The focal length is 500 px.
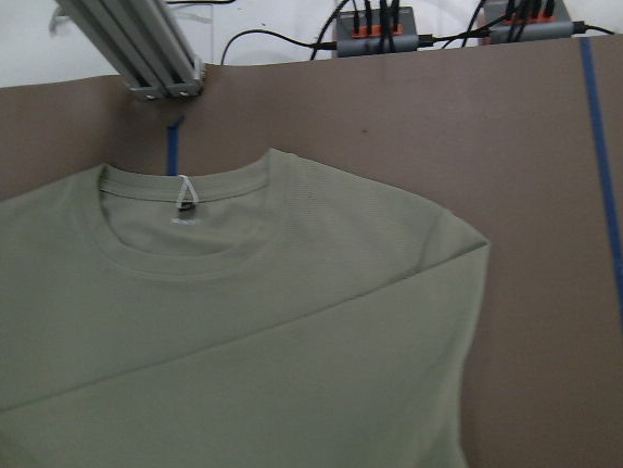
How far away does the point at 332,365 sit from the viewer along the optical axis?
0.433m

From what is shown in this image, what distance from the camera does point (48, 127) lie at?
0.501 m

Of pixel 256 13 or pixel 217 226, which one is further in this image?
pixel 256 13

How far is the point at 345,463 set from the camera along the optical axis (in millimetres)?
416

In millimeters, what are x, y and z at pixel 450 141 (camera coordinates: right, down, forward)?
(131, -86, 465)

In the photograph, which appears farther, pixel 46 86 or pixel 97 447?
pixel 46 86

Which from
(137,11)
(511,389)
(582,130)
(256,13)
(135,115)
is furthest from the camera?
(256,13)

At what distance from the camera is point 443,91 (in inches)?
18.72

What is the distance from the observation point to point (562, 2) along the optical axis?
0.569 meters

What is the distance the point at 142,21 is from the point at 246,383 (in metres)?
0.303

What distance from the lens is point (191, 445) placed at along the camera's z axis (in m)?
0.429

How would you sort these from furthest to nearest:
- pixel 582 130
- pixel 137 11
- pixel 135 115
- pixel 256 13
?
pixel 256 13
pixel 135 115
pixel 582 130
pixel 137 11

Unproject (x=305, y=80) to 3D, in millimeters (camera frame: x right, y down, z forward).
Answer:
(-6, -150, 489)

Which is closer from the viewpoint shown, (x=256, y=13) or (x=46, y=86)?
(x=46, y=86)

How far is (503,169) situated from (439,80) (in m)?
0.106

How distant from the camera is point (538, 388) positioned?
41.5 centimetres

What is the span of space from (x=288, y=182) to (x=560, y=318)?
267 millimetres

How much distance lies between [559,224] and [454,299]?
117mm

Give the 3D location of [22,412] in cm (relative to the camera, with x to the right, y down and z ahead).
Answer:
(-25.1, 15.5, 44.6)

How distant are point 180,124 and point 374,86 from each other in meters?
0.192

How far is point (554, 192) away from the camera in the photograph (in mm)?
447

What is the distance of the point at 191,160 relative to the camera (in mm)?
483

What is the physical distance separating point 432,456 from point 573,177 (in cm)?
27.4
